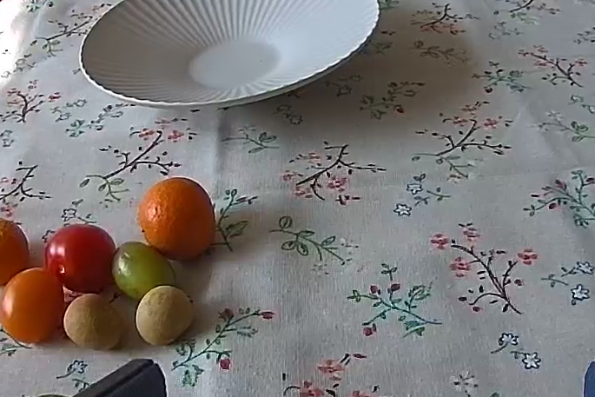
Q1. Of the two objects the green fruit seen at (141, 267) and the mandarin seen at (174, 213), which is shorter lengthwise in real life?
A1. the green fruit

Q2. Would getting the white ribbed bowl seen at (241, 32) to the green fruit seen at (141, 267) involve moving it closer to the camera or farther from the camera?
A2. closer

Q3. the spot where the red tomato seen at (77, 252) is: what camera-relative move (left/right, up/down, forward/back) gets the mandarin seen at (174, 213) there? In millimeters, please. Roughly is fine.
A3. left by 48 millimeters, then down by 19 millimeters, then back by 9 millimeters

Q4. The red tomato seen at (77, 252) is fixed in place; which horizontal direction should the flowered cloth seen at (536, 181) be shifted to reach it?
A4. left

